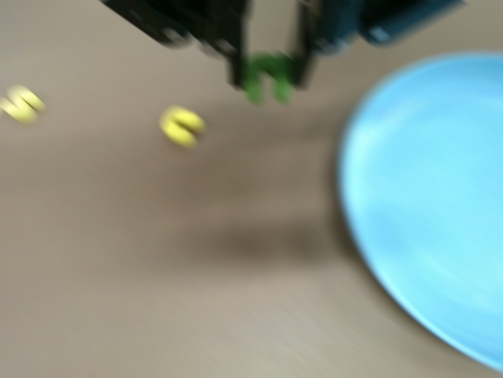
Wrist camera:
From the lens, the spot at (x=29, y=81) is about 25 cm away.
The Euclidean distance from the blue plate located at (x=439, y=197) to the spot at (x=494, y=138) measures 6 cm.
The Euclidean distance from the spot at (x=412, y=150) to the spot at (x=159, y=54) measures 21 cm.
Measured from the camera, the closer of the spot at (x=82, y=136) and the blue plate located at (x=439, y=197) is the blue plate located at (x=439, y=197).
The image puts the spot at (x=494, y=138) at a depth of 21 cm.
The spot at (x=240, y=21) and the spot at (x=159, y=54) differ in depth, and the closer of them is the spot at (x=240, y=21).
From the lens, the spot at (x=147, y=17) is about 10 cm away.
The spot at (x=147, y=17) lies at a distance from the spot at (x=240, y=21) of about 3 cm.
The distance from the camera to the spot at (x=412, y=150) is 21 cm.
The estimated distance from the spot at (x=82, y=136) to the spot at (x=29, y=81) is 8 cm.
